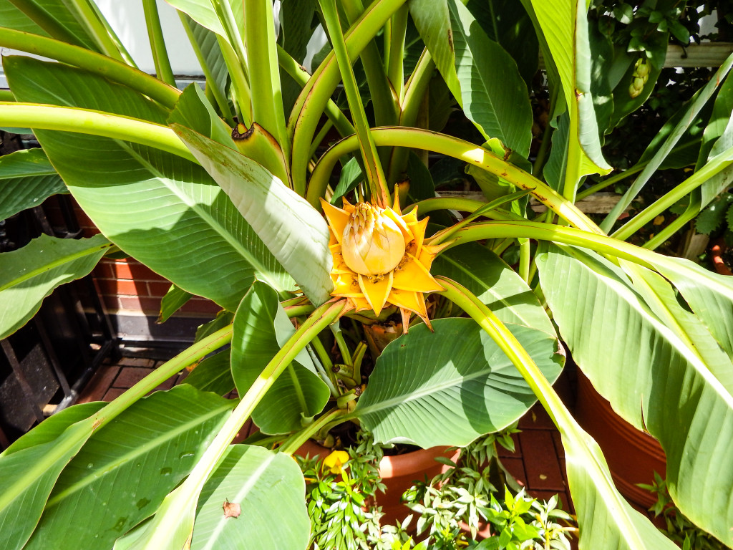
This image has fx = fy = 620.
The golden lotus banana bloom appears at a camera distance of 0.906 m.
The picture puts the yellowish green stalk at (x=505, y=344) at a depth of 0.863 m.
The 3D distance between the curved leaf stem at (x=452, y=151) and the terracotta pot at (x=397, y=475) comes to 0.610 m.
